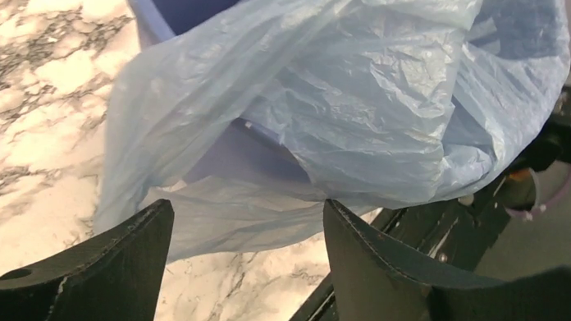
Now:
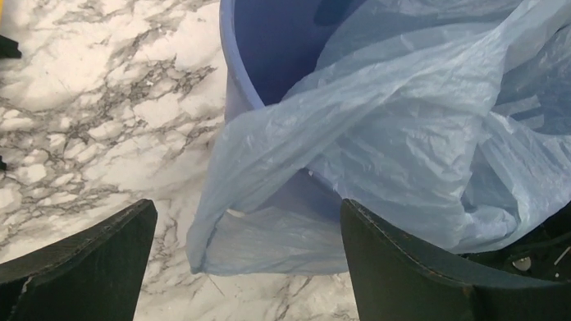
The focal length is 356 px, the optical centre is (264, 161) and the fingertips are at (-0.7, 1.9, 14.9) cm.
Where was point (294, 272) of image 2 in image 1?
[243, 249]
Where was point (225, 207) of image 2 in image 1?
[138, 183]
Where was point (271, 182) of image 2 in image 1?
[197, 142]
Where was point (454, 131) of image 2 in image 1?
[431, 51]
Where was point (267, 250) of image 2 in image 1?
[208, 227]
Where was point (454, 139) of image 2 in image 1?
[432, 61]
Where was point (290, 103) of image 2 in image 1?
[209, 26]
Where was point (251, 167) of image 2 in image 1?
[163, 124]
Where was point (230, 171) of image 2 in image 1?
[135, 133]
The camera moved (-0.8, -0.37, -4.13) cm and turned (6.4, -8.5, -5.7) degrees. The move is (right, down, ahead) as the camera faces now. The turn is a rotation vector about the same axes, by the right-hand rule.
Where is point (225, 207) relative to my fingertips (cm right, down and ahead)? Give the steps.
In image 1: (138, 183)
Lens distortion: small
Corrected for the turn = (138, 183) rotated by (-6.4, 8.5, 5.7) degrees = (190, 212)
Shift in x = 190 − 225 = -35 px
Pixels from centre = 190 − 264 = -74 px
Depth = (focal length × move right − pixels from centre × move ahead) ÷ shift = (356 × (-0.8) − (-74) × (-4.13)) ÷ (-35) = (-284.8 − 305.62) ÷ (-35) = -590.42 ÷ (-35) = 16.9 cm
Right of the camera = (x − centre x) × depth ÷ focal length = (225 − 264) × 16.9 ÷ 356 = -1.9 cm
Down from the camera = (y − centre y) × depth ÷ focal length = (207 − 161) × 16.9 ÷ 356 = 2.2 cm
From the fingertips = (right, down, depth) − fingertips = (-1.9, 2.2, 16.9) − (-0.7, 1.9, 14.9) = (-1.2, 0.3, 2.0) cm
Between the fingers? maybe
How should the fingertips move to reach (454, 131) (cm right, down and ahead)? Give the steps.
In image 1: (431, 51)
Lens distortion: small
Corrected for the turn = (431, 51) rotated by (-6.4, 8.5, 5.7) degrees = (504, 106)
Shift in x = 504 − 454 = 50 px
Pixels from centre = 504 − 264 = 240 px
Depth = (focal length × move right − pixels from centre × move ahead) ÷ shift = (356 × (-0.8) − 240 × (-4.13)) ÷ 50 = (-284.8 − (-991.2)) ÷ 50 = 706.4 ÷ 50 = 14.1 cm
Right of the camera = (x − centre x) × depth ÷ focal length = (454 − 264) × 14.1 ÷ 356 = 7.5 cm
Down from the camera = (y − centre y) × depth ÷ focal length = (131 − 161) × 14.1 ÷ 356 = -1.2 cm
From the fingertips = (right, down, depth) − fingertips = (7.5, -1.2, 14.1) − (-0.7, 1.9, 14.9) = (8.2, -3.1, -0.8) cm
Between the fingers? no
